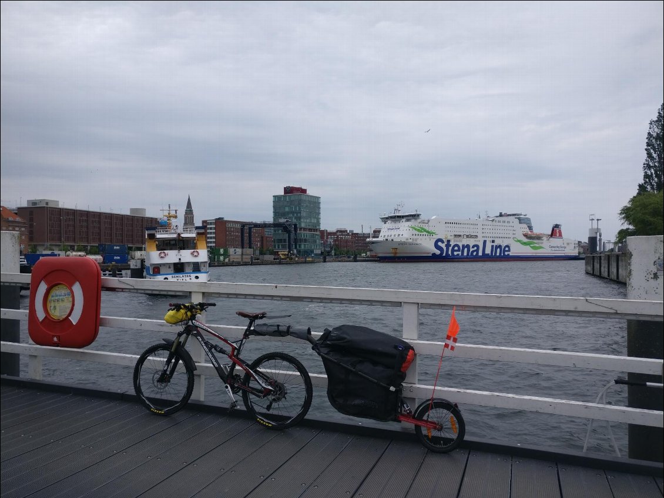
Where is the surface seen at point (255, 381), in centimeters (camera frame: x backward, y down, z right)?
(-372, 100, -58)

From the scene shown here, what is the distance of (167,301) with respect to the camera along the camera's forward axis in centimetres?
3225

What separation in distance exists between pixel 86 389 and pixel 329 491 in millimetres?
2953

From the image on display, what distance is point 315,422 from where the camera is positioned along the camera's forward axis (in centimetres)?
371

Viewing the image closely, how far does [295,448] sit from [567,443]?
19.1 ft

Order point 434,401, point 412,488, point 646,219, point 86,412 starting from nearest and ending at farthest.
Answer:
point 412,488
point 434,401
point 86,412
point 646,219

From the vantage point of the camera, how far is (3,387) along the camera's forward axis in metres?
4.93

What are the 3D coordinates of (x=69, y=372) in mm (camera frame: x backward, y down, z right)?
(-11922, 3003, -6386)

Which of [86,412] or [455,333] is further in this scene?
[86,412]

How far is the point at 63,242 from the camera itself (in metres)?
65.6

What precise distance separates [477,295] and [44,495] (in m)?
2.81

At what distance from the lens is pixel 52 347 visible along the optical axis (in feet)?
15.3

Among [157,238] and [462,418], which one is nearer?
[462,418]

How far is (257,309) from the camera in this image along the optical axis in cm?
2172

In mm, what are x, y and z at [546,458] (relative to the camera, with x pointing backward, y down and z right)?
(-3078, 1318, 1346)

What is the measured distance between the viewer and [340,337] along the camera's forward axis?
3.40 metres

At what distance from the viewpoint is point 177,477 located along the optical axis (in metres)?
2.95

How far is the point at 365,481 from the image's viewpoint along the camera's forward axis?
9.36ft

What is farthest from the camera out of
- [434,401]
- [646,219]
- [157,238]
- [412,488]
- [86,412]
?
[646,219]

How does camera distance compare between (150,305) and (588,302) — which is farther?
(150,305)

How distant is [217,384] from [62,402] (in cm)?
561

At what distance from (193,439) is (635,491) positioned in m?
2.78

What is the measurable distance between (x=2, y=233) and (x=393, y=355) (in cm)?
433
